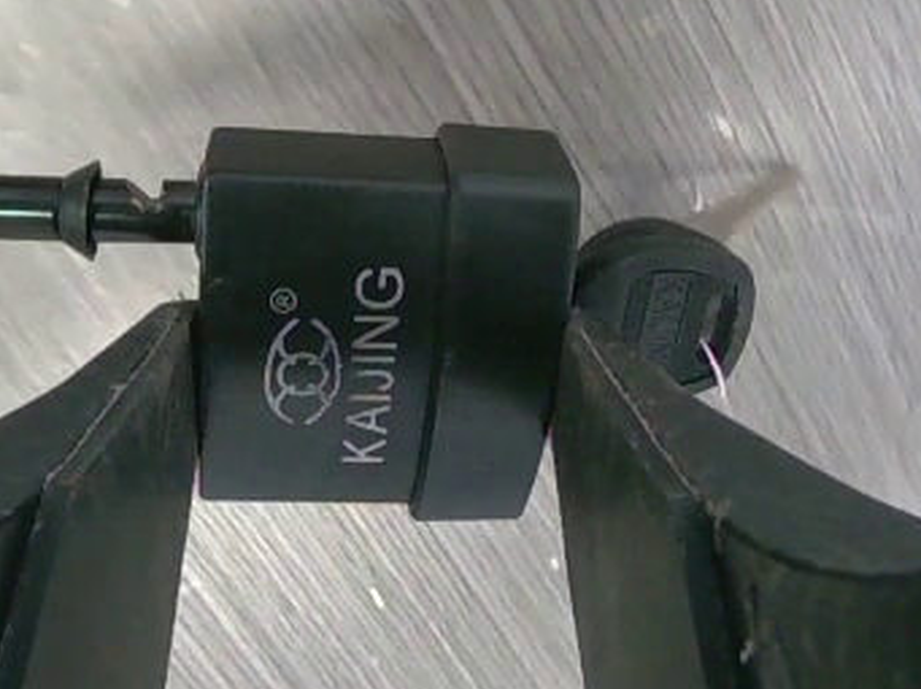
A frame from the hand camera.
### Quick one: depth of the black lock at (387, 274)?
5.3in.

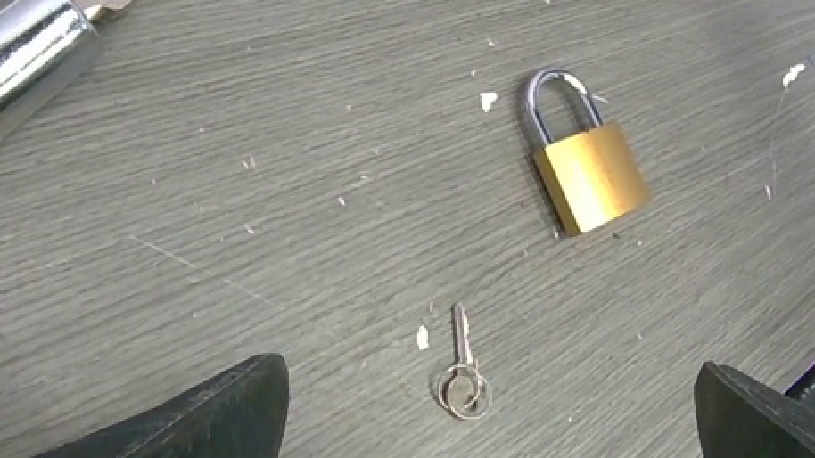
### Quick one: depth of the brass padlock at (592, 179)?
11.6in.

